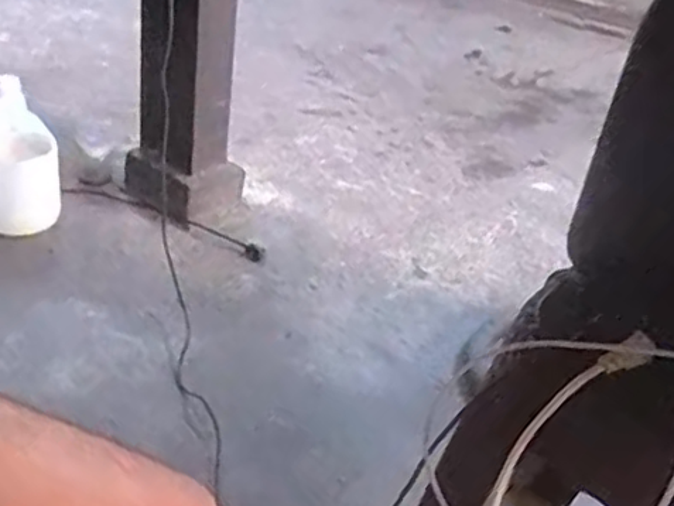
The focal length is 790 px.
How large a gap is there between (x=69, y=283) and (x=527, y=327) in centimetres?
102.1

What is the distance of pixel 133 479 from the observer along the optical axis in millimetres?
430

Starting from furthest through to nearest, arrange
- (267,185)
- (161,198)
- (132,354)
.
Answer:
(267,185) → (161,198) → (132,354)

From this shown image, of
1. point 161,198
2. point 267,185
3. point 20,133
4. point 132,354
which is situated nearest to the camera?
point 132,354

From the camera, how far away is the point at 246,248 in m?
1.628

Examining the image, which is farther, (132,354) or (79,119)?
(79,119)

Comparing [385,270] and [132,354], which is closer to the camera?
[132,354]

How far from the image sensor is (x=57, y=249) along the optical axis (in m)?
1.524

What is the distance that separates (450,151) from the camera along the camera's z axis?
249.9 cm

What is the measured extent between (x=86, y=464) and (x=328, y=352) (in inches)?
37.64

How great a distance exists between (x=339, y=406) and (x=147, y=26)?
86.5 cm

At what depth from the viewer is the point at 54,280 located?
1448 millimetres

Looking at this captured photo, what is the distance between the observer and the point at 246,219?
1734 millimetres

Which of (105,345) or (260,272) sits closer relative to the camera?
(105,345)

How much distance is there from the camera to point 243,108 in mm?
2514

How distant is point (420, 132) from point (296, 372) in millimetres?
1549

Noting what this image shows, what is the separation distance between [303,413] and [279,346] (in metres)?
0.162

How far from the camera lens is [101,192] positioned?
5.652 ft

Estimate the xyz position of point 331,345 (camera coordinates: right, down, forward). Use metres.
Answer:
(-0.010, 0.162, 1.387)

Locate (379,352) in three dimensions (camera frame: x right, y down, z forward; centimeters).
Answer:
(7.4, 17.5, 139.1)

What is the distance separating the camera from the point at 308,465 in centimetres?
115.4

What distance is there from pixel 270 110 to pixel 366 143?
1.136ft

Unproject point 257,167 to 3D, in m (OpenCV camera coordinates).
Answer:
(-0.212, -0.229, 2.113)
